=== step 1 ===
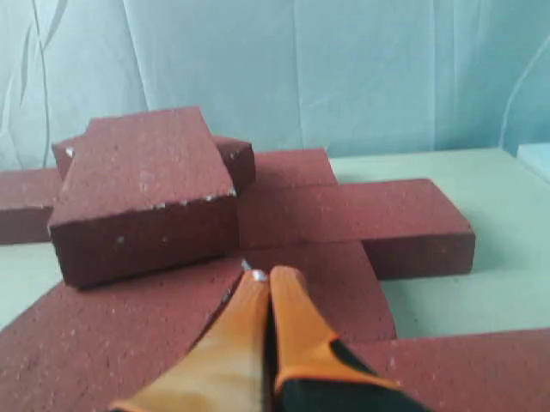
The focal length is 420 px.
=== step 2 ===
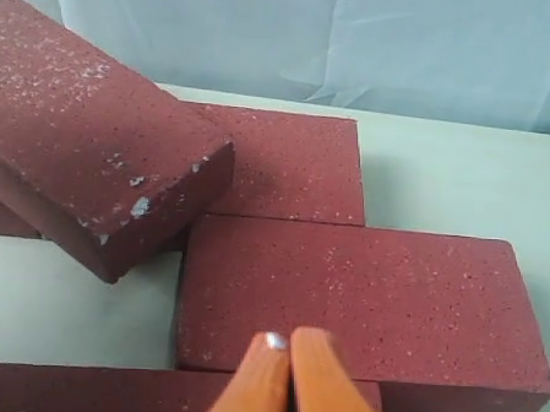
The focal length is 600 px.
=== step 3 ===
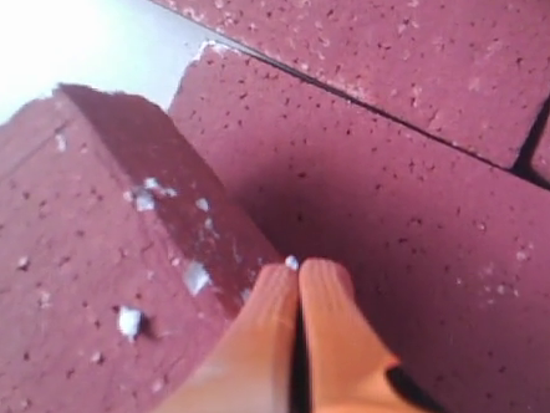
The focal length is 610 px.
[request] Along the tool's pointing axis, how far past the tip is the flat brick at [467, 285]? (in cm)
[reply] Roughly 6.7cm.
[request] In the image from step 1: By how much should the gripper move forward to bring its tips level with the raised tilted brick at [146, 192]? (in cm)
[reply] Roughly 17.7cm.
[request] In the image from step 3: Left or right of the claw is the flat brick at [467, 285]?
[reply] Right.
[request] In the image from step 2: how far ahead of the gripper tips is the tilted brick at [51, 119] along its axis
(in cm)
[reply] Roughly 29.8cm.
